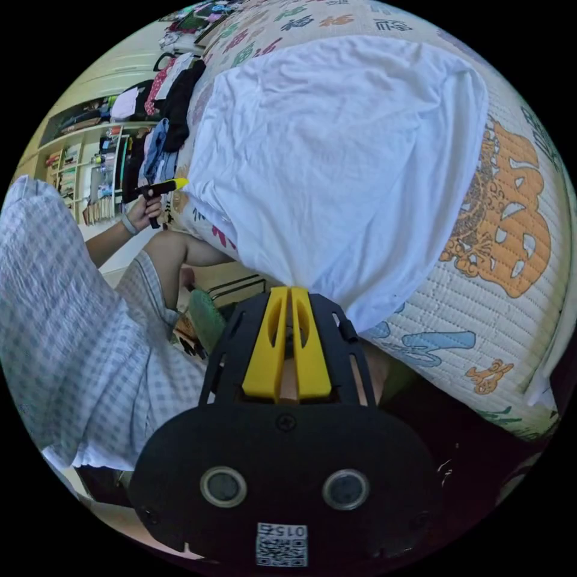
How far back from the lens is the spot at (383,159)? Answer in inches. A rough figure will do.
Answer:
About 4 in.
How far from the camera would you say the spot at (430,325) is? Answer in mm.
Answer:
About 110 mm from the camera.
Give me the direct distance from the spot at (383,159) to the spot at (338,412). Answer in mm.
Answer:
Estimated: 153 mm.
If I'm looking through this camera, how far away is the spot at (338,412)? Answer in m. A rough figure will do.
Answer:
It's roughly 0.05 m from the lens.
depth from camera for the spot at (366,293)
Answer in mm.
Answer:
I'd estimate 133 mm.
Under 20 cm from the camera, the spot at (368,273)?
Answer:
Yes
